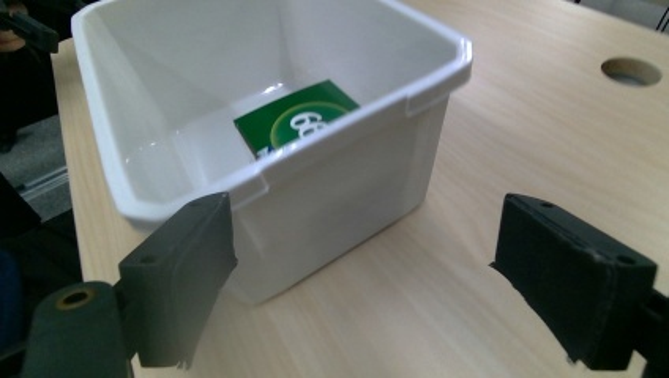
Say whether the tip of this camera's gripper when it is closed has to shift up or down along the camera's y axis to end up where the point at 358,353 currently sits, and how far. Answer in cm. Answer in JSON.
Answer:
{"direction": "down", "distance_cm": 9.4}

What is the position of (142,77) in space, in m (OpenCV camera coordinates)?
(-0.168, -0.098, 0.300)

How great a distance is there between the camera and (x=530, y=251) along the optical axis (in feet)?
0.282

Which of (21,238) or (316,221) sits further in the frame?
(21,238)

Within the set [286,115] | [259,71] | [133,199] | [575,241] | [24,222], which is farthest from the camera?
[24,222]

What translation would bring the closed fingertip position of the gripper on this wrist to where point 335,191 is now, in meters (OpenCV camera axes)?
(-0.008, -0.005, 0.073)

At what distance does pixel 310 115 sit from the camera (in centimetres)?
21.6

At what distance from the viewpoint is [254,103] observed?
0.357m

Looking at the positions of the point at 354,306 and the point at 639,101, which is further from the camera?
the point at 639,101

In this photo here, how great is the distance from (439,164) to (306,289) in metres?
0.153

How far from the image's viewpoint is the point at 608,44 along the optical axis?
1.192 ft

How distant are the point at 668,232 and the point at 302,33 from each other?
12.79 inches

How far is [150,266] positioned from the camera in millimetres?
63

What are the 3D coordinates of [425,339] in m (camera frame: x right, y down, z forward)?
(0.056, 0.093, 0.210)

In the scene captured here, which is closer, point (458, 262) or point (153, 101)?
point (458, 262)

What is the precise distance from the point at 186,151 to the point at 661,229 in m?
0.383

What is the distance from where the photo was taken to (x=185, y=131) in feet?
1.116

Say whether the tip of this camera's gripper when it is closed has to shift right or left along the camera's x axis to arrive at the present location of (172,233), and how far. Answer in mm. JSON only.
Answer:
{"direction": "left", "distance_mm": 45}

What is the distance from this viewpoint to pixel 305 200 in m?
0.175

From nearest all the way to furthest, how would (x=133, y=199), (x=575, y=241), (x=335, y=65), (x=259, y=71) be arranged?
(x=575, y=241)
(x=133, y=199)
(x=335, y=65)
(x=259, y=71)

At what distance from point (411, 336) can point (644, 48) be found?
388 millimetres

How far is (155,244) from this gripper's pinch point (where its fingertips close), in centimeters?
6.2

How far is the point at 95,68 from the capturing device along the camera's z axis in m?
0.204

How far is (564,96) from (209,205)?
0.357 metres

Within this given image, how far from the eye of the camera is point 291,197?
0.165m

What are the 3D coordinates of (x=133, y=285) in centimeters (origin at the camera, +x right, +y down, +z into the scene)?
(-3.8, 1.9, 6.5)

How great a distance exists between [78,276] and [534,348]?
0.410 meters
